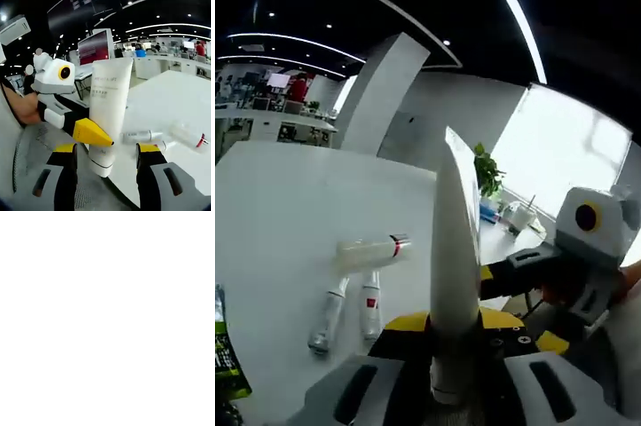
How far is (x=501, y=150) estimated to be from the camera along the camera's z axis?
2462 mm

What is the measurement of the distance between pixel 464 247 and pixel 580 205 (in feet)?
0.39

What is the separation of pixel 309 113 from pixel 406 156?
299.6 cm

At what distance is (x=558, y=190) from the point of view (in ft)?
6.48

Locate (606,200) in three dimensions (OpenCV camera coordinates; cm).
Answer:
(14.2, -1.3, 9.9)

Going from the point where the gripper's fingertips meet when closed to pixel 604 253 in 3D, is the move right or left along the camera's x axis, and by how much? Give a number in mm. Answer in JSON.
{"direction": "right", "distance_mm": 131}

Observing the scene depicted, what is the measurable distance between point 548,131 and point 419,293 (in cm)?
269.4

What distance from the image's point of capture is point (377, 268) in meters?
0.32

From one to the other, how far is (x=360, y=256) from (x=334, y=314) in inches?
5.49

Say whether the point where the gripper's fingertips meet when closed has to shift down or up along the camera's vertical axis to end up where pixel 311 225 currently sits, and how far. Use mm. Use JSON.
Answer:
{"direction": "up", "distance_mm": 37}

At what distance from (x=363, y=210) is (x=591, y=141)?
273.9cm

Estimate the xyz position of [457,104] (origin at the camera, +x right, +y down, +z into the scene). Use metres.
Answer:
(0.442, -1.829, 2.738)

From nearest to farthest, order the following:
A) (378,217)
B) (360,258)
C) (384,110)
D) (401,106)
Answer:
(360,258)
(378,217)
(384,110)
(401,106)

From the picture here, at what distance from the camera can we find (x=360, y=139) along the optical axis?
2.60 m

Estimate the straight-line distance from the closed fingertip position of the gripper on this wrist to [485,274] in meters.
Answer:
0.05

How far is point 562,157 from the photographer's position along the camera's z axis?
1.93 meters

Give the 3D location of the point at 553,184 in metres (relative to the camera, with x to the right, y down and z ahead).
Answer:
(1.609, -0.403, 2.020)

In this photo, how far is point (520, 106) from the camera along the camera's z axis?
2224 mm

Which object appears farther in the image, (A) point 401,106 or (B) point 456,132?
(A) point 401,106

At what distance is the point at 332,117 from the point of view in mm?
3964

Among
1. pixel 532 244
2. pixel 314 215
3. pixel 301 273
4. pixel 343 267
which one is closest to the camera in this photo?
pixel 301 273

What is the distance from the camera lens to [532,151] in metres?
2.18

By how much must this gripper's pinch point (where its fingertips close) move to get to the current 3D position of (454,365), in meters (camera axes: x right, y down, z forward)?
(-0.001, 0.023, -0.045)

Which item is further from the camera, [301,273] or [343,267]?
[343,267]

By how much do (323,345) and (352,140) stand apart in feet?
9.36

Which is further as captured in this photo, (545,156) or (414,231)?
(545,156)

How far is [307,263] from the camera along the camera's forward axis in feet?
0.81
